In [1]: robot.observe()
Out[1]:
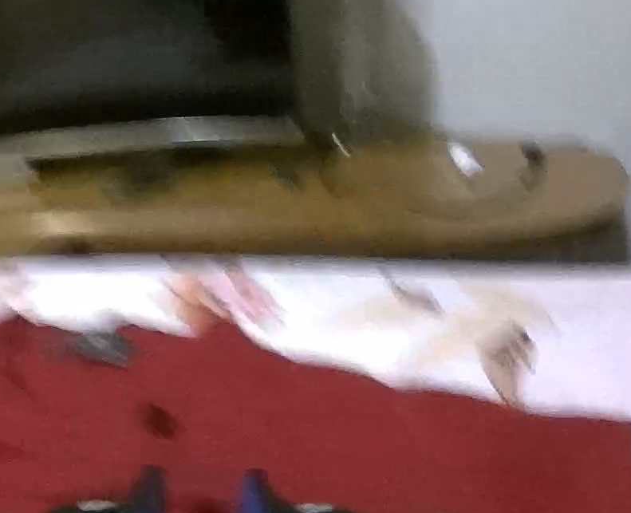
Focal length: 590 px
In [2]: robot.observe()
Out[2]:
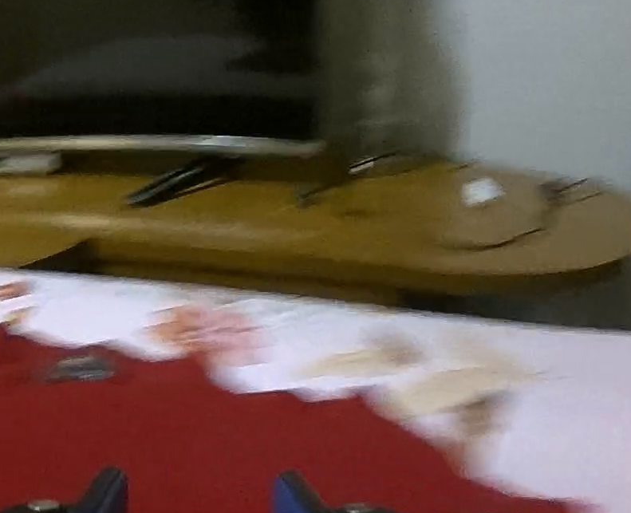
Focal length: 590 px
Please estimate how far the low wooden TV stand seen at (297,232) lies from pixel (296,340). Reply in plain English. ~370 millimeters
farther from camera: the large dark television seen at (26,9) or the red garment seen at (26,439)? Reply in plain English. The large dark television is farther.
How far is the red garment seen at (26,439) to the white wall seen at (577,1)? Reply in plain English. My estimate is 1002 millimeters.
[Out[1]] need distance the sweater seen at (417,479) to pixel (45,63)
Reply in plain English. About 767 millimeters, straight-line.
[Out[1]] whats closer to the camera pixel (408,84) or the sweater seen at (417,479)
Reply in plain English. The nearer one is the sweater seen at (417,479).
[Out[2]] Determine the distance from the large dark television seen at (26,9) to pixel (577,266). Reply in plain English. They're about 806 millimeters apart.
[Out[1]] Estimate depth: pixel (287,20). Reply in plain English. Looks like 703 millimeters.
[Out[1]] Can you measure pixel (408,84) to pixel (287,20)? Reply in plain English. Approximately 340 millimeters.
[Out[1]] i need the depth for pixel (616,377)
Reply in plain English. Around 255 millimeters.
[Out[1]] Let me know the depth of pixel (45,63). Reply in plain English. Estimated at 736 millimeters.
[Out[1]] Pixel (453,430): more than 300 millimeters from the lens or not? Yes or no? No
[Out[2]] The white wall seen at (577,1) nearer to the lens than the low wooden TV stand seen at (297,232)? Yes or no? No
